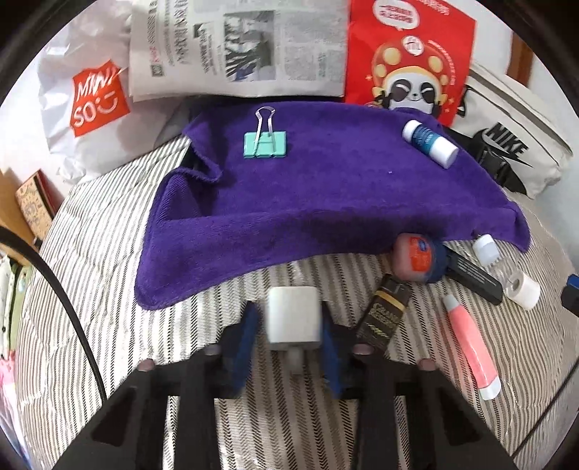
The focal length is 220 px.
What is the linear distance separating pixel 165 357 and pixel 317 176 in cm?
18.6

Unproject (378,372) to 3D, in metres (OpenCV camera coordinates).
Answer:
(0.032, 0.042, 0.063)

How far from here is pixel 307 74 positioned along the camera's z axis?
0.699ft

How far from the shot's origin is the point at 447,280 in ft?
0.45

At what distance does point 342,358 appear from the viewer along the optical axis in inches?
2.89

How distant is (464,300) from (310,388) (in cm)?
13.2

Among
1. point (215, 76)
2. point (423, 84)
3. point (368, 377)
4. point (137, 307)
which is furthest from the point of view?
point (423, 84)

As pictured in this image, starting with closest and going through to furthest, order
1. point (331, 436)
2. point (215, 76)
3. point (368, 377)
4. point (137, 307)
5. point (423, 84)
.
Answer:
point (368, 377) < point (331, 436) < point (137, 307) < point (215, 76) < point (423, 84)

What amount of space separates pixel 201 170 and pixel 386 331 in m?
0.18

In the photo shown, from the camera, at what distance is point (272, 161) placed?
0.677 ft

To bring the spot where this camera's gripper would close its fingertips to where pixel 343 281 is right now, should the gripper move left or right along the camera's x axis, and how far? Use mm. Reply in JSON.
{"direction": "right", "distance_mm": 37}

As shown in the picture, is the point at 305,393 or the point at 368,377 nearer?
the point at 368,377

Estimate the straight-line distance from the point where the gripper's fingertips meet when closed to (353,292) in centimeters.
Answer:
4.3

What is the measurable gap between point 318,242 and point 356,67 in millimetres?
264

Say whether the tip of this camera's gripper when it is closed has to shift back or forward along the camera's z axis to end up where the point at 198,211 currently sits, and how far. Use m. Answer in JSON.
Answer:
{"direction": "forward", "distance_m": 0.020}

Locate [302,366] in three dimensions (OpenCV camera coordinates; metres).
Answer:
(0.009, 0.063, 0.109)

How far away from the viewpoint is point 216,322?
0.405ft

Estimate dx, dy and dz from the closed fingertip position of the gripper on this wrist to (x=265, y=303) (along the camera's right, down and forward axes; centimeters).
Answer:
(-1.2, -0.3, 0.0)

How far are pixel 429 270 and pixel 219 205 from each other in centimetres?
16.2

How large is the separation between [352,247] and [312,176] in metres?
0.08

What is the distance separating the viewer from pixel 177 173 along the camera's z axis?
0.473 feet

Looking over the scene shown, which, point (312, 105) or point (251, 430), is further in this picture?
point (312, 105)

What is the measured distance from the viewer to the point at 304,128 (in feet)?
0.81

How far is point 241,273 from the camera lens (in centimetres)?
14.0

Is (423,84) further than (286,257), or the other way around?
(423,84)

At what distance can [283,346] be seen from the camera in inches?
3.92

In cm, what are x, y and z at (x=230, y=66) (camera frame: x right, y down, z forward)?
(-6.4, -21.3, 18.6)
